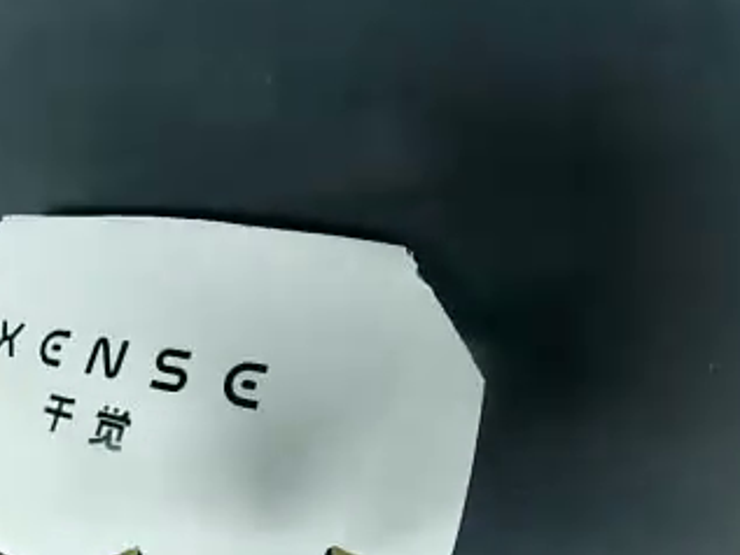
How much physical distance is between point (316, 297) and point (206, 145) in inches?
3.80

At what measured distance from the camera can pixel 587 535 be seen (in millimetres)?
213

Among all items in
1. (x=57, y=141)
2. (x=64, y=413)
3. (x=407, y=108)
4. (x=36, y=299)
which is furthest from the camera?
(x=57, y=141)

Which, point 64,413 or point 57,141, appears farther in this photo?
point 57,141

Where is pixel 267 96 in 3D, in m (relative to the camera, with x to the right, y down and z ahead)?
(-0.041, -0.082, 0.208)

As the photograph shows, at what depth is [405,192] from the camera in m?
0.206

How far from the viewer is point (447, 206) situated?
20.5cm

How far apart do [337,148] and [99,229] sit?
0.350 feet

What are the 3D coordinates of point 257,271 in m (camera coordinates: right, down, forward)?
(-0.041, -0.002, 0.177)

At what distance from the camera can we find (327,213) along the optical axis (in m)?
0.212

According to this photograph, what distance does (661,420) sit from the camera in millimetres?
202

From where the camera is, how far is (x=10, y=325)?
0.161 metres

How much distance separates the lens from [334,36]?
201 mm

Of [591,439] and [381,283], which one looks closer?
[381,283]

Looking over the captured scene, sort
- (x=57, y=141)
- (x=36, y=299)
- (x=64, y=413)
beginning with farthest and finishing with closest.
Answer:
(x=57, y=141) → (x=36, y=299) → (x=64, y=413)

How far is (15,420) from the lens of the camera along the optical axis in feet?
0.469

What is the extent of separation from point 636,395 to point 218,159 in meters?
0.219

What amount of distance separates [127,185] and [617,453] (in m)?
0.272

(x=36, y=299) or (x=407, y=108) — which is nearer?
(x=36, y=299)

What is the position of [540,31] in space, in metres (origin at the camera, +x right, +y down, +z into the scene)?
(0.081, -0.110, 0.189)

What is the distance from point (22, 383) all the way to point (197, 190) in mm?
117

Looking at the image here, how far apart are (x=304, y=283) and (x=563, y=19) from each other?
0.548 feet

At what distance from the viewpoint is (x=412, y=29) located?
19.6 centimetres
